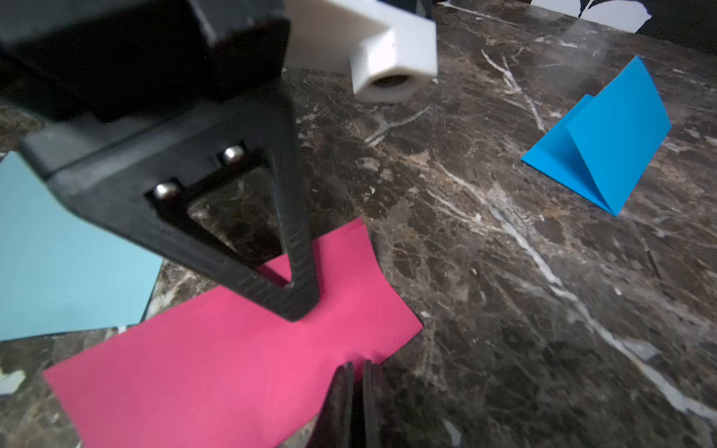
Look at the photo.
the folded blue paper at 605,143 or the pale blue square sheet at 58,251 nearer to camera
pale blue square sheet

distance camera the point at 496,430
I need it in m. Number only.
0.093

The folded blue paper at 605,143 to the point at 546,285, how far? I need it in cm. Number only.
9.6

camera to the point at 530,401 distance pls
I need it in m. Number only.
0.098

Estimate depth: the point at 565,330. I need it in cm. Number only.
11.2

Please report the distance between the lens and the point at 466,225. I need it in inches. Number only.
5.6

